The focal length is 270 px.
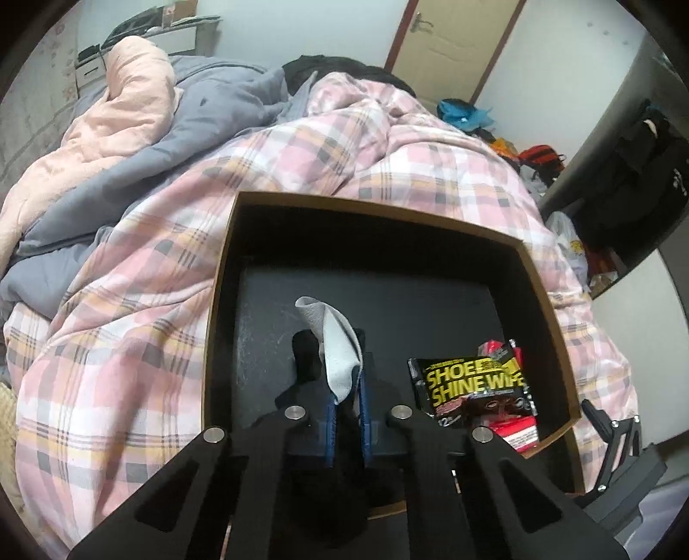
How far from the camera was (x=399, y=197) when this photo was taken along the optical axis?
0.29 metres

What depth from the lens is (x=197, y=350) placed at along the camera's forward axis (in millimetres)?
170

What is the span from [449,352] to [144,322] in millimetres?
278

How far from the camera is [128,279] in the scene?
0.16m

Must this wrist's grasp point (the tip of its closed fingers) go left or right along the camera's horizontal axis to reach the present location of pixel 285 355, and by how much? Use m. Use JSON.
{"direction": "left", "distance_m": 0.051}

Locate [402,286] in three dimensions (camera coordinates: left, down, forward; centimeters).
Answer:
(-6.1, -0.5, 28.3)

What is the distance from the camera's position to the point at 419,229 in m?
0.24

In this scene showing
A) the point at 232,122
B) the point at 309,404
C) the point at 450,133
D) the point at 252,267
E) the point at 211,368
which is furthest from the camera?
the point at 450,133

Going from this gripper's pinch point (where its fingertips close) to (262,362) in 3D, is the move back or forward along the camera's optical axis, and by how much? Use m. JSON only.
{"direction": "forward", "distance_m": 0.074}

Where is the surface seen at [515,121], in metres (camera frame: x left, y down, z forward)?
(-1.255, -1.256, 1.357)

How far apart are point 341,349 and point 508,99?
2.30 metres

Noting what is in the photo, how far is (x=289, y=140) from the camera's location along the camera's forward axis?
253 millimetres

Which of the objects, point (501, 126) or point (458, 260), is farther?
point (501, 126)

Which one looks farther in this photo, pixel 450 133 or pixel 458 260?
pixel 450 133

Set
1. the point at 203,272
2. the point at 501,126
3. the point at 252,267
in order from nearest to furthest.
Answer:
the point at 203,272 → the point at 252,267 → the point at 501,126

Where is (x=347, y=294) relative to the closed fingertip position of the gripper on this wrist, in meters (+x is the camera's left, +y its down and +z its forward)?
(-0.001, -0.031, 0.128)

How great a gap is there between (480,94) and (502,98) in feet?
0.86

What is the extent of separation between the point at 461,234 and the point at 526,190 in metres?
0.22

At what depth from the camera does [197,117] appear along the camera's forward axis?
0.821ft

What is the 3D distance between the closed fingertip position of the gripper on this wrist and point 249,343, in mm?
113

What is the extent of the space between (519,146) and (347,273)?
1.97 meters

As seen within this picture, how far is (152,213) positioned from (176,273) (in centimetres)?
6.0

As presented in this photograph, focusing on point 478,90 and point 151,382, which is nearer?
point 151,382

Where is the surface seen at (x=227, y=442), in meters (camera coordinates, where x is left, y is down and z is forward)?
(0.034, 0.044, 0.062)

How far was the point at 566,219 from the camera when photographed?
0.87 metres

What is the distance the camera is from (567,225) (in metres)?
0.86

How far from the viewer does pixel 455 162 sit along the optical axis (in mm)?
314
